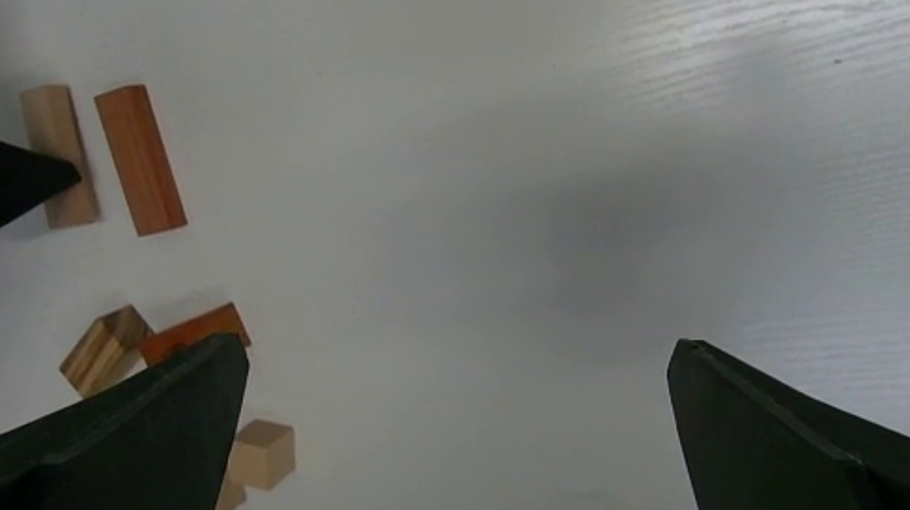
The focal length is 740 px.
Is the tan cube at (258,464) less than 0.2m from where the fingers end?
No.

